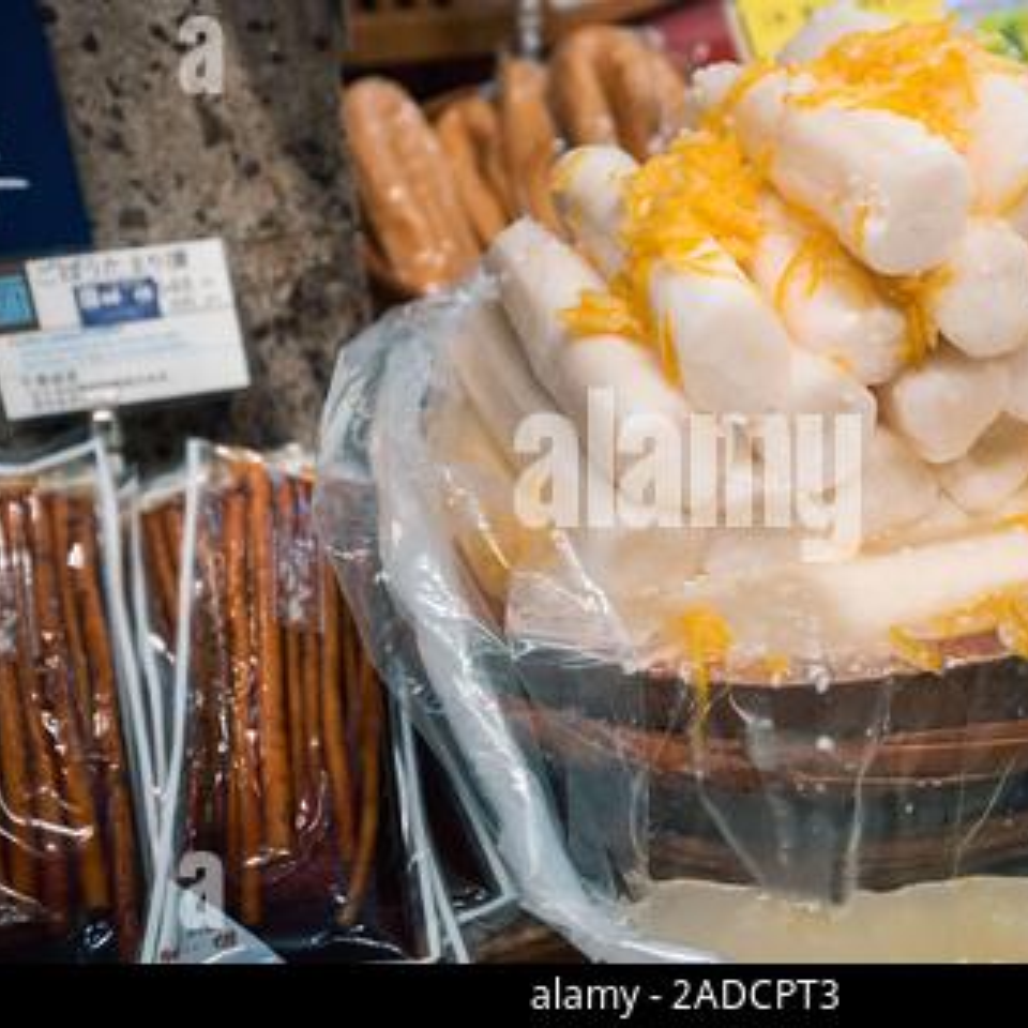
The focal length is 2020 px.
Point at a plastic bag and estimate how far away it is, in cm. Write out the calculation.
Position in the image: (274, 740)
Endpoints: (203, 444), (326, 958)
Apparent size = √((326 - 203)² + (958 - 444)²) = 529 px
True size ≈ 26.7 cm
Depth = focal length × true size / apparent size = 2020 × 26.7 / 529 = 102.0 cm
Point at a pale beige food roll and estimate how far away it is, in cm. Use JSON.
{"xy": [1000, 560], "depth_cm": 97.7}
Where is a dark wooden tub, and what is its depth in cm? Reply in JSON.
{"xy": [968, 737], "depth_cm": 94.6}
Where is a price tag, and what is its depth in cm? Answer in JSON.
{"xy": [110, 329], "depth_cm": 112.9}
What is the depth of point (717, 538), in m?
0.978
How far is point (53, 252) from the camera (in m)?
1.110
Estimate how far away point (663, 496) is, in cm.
95.4
